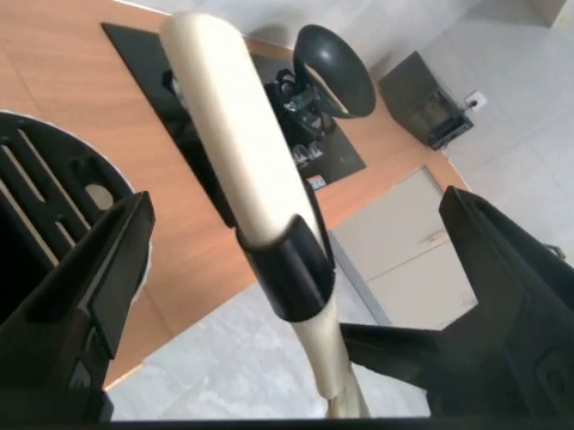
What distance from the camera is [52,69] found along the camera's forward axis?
52.1 cm

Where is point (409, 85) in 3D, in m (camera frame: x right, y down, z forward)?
(0.556, -0.593, 1.812)

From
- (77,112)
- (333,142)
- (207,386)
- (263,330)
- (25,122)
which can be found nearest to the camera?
(25,122)

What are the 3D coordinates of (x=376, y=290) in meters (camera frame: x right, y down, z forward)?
(0.489, 0.422, 2.186)

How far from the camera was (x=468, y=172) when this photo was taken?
205.7 cm

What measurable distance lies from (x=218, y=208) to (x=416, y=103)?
1402mm

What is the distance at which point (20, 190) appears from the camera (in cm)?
19.0

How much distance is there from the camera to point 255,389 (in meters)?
1.557

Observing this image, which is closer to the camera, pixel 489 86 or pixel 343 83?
pixel 343 83

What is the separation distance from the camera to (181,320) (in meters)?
0.465

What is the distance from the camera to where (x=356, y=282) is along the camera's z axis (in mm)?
2226

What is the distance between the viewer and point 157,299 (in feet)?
1.491

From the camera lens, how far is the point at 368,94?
1.071 m

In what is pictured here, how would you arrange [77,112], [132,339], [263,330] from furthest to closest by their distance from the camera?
1. [263,330]
2. [77,112]
3. [132,339]

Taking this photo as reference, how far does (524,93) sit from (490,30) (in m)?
0.343

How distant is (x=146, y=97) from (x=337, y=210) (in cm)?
47.6

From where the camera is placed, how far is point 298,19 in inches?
46.18

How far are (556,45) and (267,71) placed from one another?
154.1cm

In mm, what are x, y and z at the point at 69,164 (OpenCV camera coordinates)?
(-126, -29, 219)

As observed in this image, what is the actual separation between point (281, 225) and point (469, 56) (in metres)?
2.219

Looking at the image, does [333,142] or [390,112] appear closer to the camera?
[333,142]

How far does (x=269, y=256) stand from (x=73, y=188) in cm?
17.1
